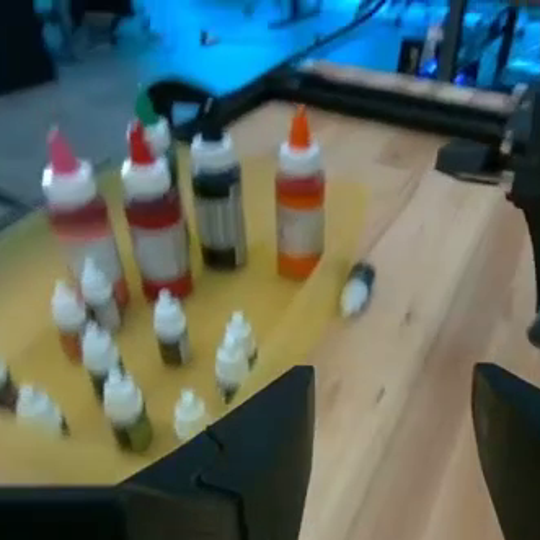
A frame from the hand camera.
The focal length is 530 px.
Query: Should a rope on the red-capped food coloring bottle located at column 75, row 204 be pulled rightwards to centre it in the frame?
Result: yes
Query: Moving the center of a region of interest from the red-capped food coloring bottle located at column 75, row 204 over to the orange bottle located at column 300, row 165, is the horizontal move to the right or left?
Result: right
